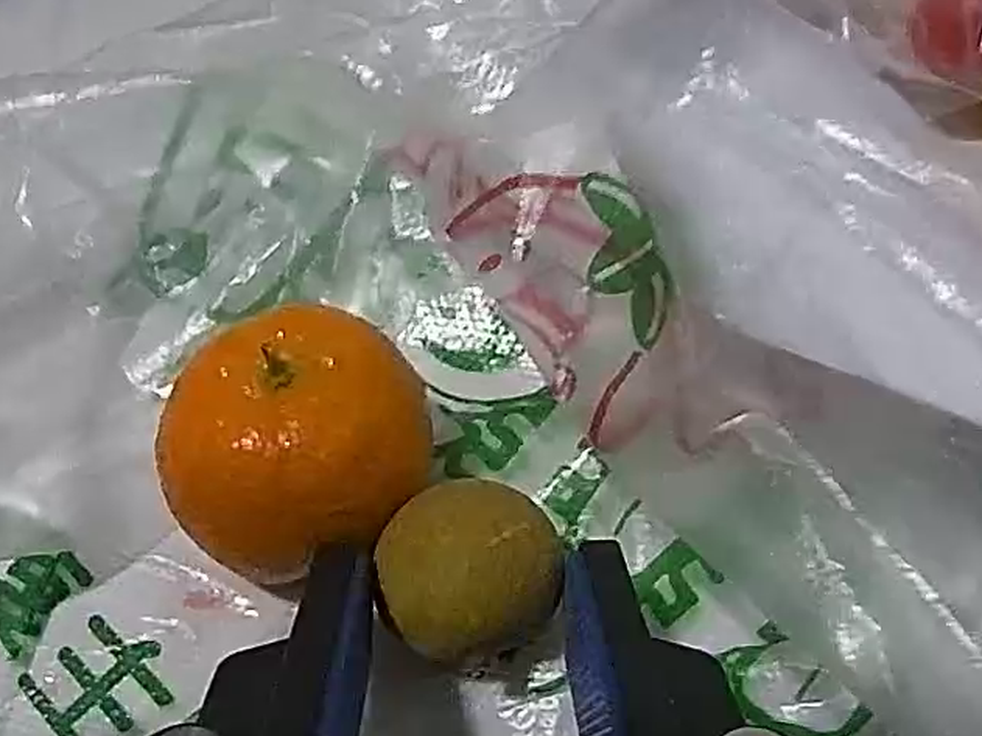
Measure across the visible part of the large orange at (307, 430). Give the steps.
Actual size: about 3.9 cm
Edges: (165, 495), (417, 381)
Apparent size = sqrt((417 - 165)^2 + (495 - 381)^2) = 277 px
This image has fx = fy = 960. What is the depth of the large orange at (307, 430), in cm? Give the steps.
Depth = focal length * actual size / apparent size = 960 * 3.9 / 277 = 13.5 cm
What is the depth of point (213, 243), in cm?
17.3
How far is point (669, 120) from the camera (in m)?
0.122
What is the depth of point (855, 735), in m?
0.114
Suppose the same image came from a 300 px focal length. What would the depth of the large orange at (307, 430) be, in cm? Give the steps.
Depth = focal length * actual size / apparent size = 300 * 3.9 / 277 = 4.2 cm
